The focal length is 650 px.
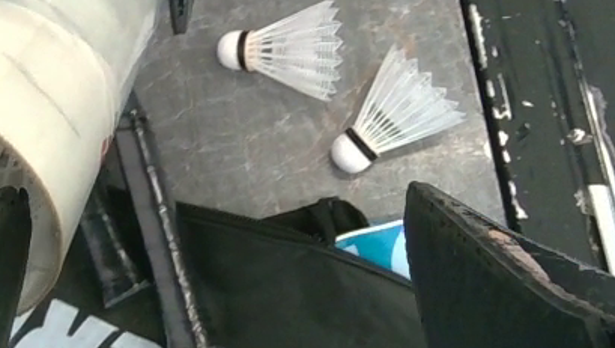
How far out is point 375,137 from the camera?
41.3cm

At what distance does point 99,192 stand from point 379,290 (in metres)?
0.176

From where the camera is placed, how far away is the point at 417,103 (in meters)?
0.392

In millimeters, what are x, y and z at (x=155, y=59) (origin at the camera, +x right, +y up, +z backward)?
(-107, 80, -445)

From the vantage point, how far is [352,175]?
43.4 cm

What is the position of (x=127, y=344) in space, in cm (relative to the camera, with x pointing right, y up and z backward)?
(-10.8, -10.0, -38.3)

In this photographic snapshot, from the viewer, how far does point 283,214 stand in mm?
420

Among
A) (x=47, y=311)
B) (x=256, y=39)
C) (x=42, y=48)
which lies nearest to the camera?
(x=42, y=48)

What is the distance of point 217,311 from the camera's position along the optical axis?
15.29 inches

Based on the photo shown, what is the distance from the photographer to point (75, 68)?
0.445 feet

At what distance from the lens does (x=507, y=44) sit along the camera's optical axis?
45.4 centimetres

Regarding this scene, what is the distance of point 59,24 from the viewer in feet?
0.453

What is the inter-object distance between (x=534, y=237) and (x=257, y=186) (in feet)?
0.577

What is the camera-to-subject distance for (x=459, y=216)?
0.123 metres

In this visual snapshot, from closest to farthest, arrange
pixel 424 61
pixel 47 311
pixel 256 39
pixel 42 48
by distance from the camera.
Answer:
pixel 42 48, pixel 47 311, pixel 256 39, pixel 424 61

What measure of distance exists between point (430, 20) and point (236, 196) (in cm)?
18.1

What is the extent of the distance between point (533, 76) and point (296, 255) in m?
0.202

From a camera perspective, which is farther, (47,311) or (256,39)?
(256,39)

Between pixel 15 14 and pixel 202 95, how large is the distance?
0.311m

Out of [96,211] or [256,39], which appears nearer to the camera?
[96,211]

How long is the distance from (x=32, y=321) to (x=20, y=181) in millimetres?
251

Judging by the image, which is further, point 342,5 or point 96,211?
point 342,5

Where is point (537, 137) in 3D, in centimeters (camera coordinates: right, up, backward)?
(14.7, 2.5, -44.2)
